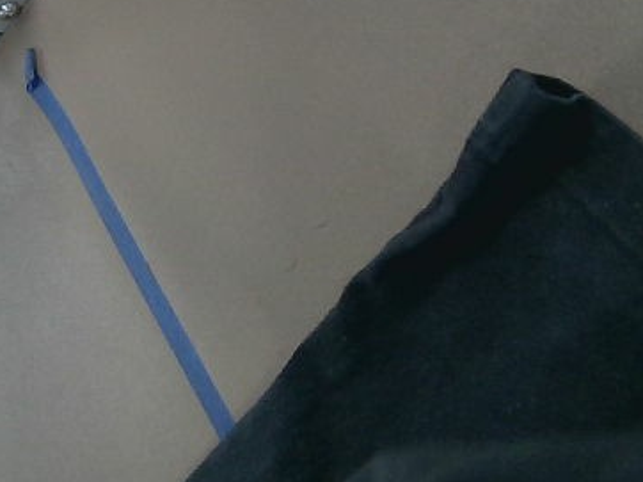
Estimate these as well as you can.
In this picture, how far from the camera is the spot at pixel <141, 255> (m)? around 0.318 m
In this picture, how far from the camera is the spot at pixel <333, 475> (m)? around 0.258 m
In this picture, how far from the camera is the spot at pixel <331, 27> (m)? around 0.264 m
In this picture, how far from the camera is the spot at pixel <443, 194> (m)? around 0.238 m
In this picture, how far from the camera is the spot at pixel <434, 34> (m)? around 0.245 m
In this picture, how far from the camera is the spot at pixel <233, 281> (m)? around 0.293 m
